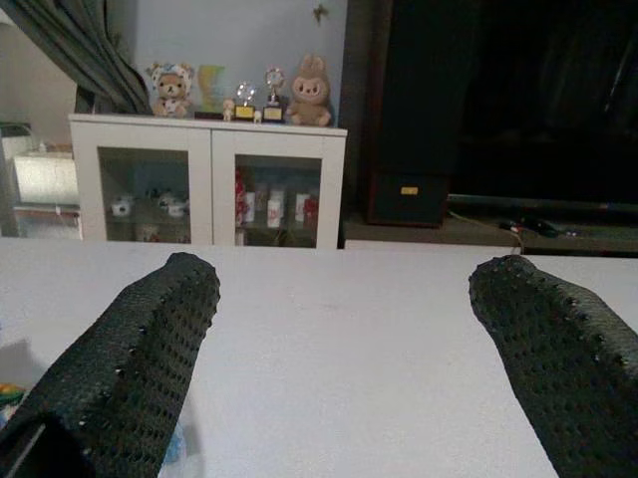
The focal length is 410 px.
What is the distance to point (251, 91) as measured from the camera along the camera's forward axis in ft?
3.99

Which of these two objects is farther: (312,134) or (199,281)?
(312,134)

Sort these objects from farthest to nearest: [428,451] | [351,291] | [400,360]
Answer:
[351,291] → [400,360] → [428,451]

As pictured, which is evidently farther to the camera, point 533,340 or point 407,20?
point 407,20

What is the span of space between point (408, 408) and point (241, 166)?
0.86 metres

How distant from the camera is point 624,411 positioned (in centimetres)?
6.0

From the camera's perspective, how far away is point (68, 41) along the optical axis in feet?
3.68

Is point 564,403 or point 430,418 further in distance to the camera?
point 430,418

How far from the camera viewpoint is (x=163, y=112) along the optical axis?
1204mm

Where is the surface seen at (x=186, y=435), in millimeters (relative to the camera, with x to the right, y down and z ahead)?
(-82, 125, 250)

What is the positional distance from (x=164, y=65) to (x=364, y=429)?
1.23 m

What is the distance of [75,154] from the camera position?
969 millimetres

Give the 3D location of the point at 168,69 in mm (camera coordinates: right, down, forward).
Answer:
(-441, -513, 1173)

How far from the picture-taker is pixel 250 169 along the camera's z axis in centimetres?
104.3

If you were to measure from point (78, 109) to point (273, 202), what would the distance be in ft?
2.30

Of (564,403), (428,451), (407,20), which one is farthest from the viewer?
(407,20)

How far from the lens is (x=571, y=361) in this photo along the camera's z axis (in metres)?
0.07

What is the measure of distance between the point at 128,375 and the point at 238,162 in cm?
100.8

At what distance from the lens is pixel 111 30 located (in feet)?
3.76

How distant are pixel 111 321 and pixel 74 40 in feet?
4.51

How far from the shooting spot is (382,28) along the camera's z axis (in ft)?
3.33

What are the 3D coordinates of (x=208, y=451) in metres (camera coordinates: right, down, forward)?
(-0.064, 0.128, 0.237)

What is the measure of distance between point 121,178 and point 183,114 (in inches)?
12.09
